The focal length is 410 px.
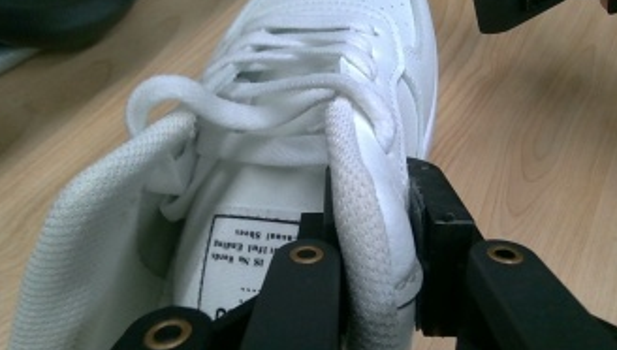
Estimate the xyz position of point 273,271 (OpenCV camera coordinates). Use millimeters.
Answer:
(-6, 17, 72)

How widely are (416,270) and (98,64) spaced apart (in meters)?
0.205

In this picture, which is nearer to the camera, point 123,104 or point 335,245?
point 335,245

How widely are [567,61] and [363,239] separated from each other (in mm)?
316

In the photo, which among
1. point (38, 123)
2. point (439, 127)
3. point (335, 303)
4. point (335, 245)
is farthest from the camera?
point (439, 127)

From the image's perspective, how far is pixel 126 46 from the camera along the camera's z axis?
0.229 meters

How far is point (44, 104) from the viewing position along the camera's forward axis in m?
0.203

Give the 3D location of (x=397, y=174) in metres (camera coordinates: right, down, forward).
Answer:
(0.022, 0.000, 0.098)

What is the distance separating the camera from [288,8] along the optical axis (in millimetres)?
146

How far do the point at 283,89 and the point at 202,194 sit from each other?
4.1 cm

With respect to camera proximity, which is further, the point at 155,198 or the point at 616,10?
the point at 616,10

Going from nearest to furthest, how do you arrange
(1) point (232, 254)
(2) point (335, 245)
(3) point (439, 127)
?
1. (2) point (335, 245)
2. (1) point (232, 254)
3. (3) point (439, 127)

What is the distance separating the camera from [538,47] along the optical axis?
30.8 centimetres

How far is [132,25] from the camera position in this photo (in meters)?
0.237

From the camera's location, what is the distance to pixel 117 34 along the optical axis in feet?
0.760

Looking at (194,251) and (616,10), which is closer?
(194,251)

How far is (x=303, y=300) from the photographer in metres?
0.064

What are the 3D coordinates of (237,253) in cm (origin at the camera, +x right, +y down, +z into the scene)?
(-1.9, 2.2, 11.3)

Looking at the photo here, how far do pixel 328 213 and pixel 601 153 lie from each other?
0.265m

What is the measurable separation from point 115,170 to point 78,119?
0.429 feet

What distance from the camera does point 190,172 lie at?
4.92 inches

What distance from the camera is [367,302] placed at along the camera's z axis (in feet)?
0.247

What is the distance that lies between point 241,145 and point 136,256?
41mm
